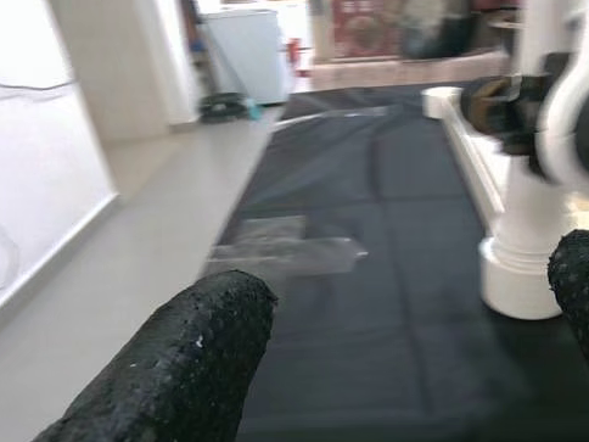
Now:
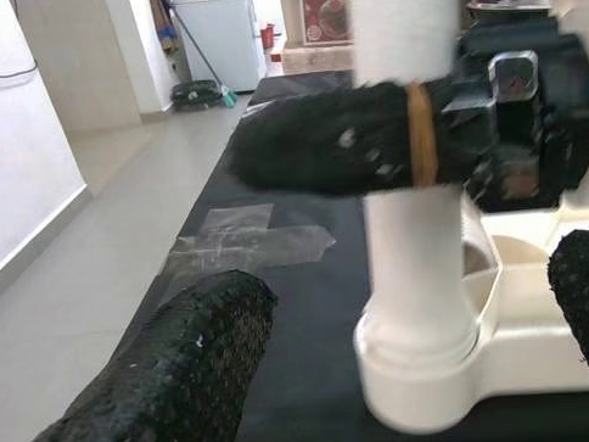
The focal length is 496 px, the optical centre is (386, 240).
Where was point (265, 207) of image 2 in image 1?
[297, 218]
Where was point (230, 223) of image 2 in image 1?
[264, 233]
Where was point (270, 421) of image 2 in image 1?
[306, 421]
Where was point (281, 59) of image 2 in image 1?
[309, 74]
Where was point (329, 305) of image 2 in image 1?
[359, 313]
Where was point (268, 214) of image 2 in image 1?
[300, 226]
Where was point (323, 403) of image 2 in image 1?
[355, 405]
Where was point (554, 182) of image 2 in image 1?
moved
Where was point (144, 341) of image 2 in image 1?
on the gripper
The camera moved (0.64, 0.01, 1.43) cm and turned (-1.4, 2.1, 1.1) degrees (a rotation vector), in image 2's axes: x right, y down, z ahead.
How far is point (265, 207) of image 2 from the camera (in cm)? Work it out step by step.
In image 1: (297, 218)
Lens distortion: small
Corrected for the turn = (297, 218) rotated by (1.4, -2.1, -1.1) degrees = (277, 208)
Parallax in x = 277 - 265 = 12 px
Pixels from centre = 277 - 386 = -109 px
Depth = (focal length × move right - pixels from centre × move ahead) / parallax = (496 × 0.64 - (-109) × 1.43) / 12 = (317.44 - (-155.87)) / 12 = 473.31 / 12 = 39.4 cm
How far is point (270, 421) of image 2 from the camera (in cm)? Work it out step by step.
In image 1: (306, 421)
Lens distortion: small
Corrected for the turn = (306, 421) rotated by (1.4, -2.1, -1.1) degrees = (291, 410)
Parallax in x = 291 - 270 = 21 px
Pixels from centre = 291 - 386 = -95 px
Depth = (focal length × move right - pixels from centre × move ahead) / parallax = (496 × 0.64 - (-95) × 1.43) / 21 = (317.44 - (-135.85)) / 21 = 453.29 / 21 = 21.6 cm
